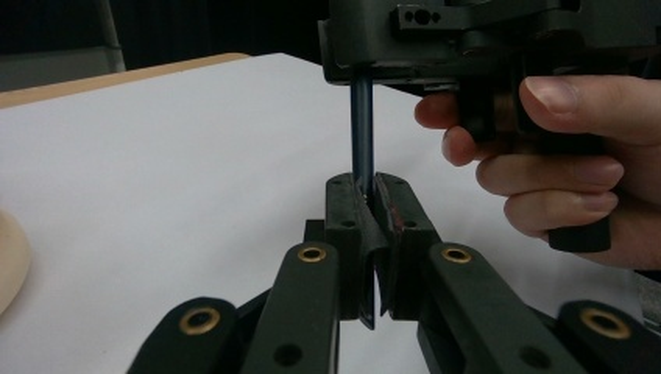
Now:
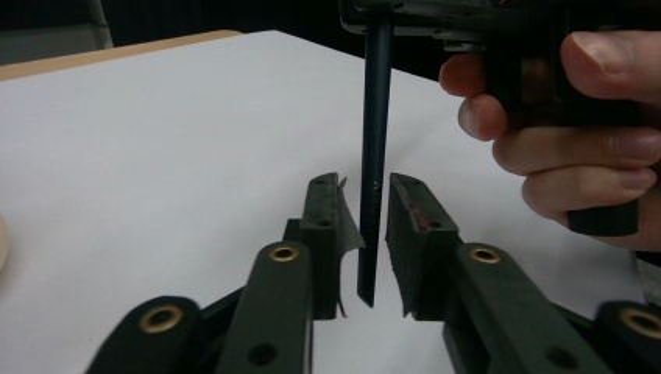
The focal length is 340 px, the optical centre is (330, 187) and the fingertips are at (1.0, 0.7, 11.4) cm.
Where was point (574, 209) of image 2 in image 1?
[547, 228]
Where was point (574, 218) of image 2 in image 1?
[553, 237]
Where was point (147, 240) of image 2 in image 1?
[158, 254]
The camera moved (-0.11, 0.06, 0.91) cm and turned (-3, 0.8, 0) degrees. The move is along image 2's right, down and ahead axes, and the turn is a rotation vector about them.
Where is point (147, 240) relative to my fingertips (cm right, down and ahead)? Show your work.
Match in image 1: (158, 254)
Lens distortion: small
Without the rotation = (158, 254) rotated by (3, -0.8, 0) degrees = (154, 236)
Disparity in x = 154 - 147 = 7 px, too small to triangulate
Depth ~ 18.1 cm
Right of the camera ~ -9.9 cm
Down from the camera ~ 2.9 cm
Offset = (right, down, depth) - fingertips = (-9.9, 2.9, 18.1) - (1.0, 0.7, 11.4) = (-10.9, 2.2, 6.7) cm
Between the fingers? no
